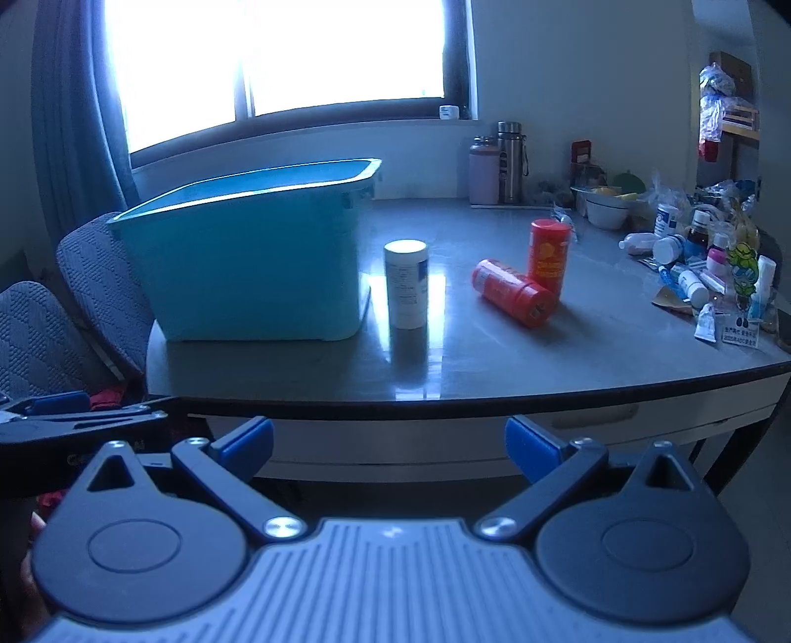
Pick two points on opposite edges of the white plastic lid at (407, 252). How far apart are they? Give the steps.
Physical span ≈ 4.6 cm
Edges: (384, 252), (427, 252)
Apparent span = 427 - 384 = 43 px
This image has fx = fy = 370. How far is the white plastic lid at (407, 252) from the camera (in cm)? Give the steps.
Depth = focal length · physical span / apparent span = 370 · 4.6 / 43 = 39.6 cm
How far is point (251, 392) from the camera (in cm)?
34.4
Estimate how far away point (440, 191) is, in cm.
104.7
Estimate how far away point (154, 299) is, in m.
0.386
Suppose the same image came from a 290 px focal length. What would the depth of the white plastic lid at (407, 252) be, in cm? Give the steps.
Depth = focal length · physical span / apparent span = 290 · 4.6 / 43 = 31.0 cm
